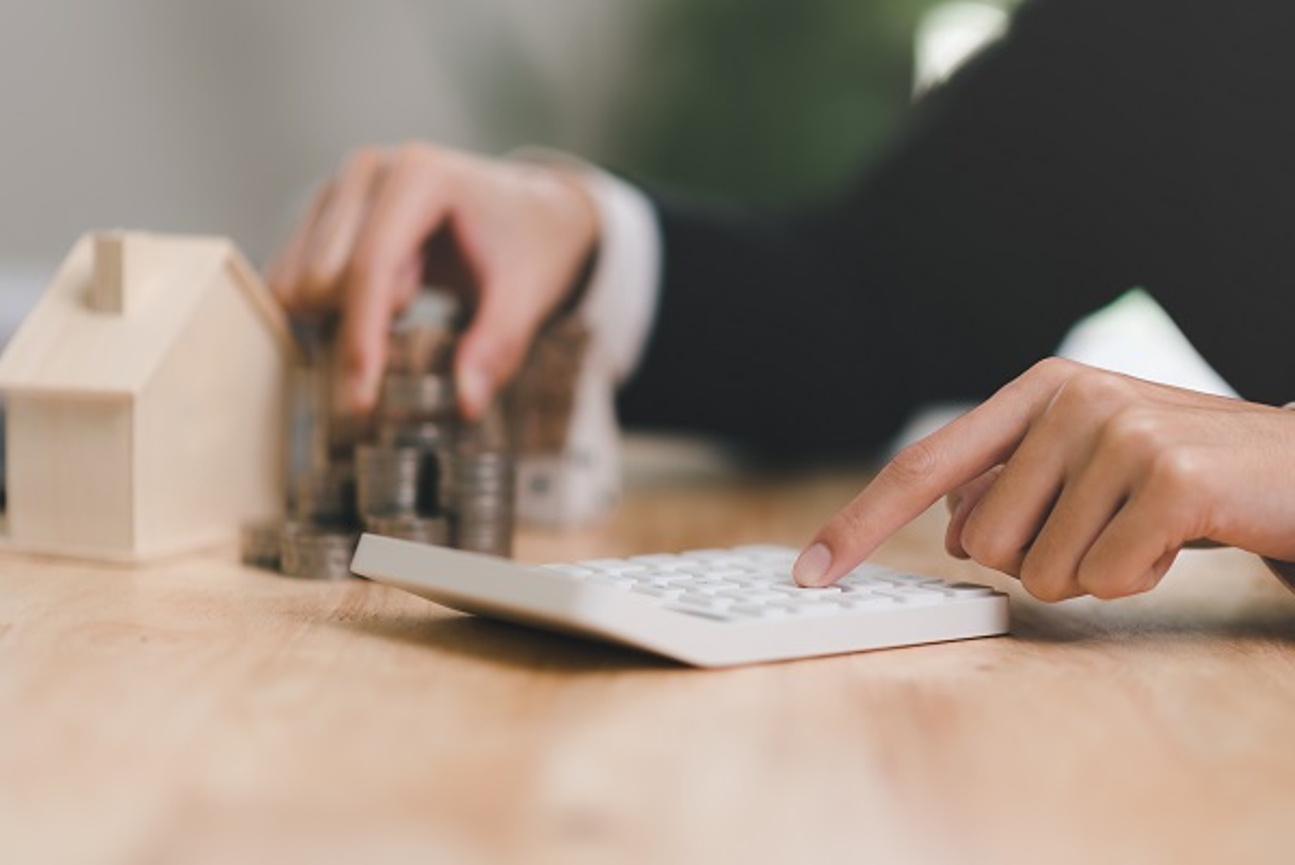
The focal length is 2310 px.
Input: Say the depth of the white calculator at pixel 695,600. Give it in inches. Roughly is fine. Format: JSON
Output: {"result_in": 22}
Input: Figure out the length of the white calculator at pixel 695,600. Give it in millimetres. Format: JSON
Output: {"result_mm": 160}
